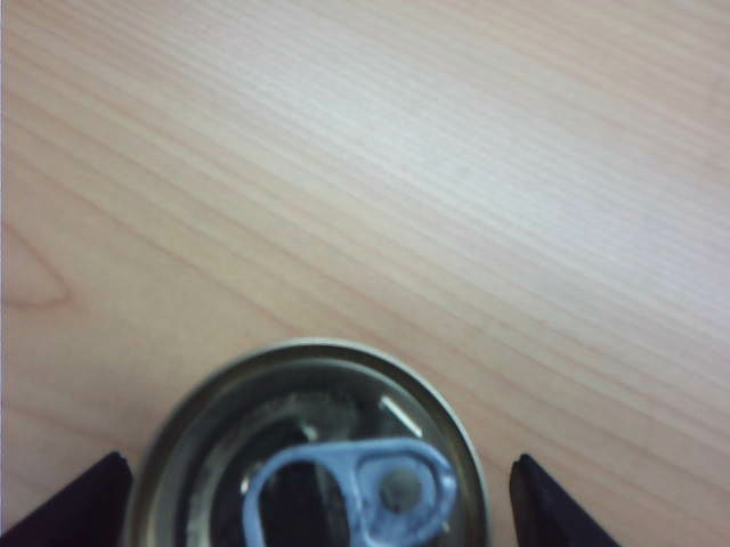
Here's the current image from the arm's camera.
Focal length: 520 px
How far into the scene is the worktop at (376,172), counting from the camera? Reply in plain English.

About 14.3 cm from the camera.

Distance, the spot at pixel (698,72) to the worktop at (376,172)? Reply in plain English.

~11.1 cm

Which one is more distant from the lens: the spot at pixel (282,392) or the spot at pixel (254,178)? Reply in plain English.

The spot at pixel (254,178) sits farther back.

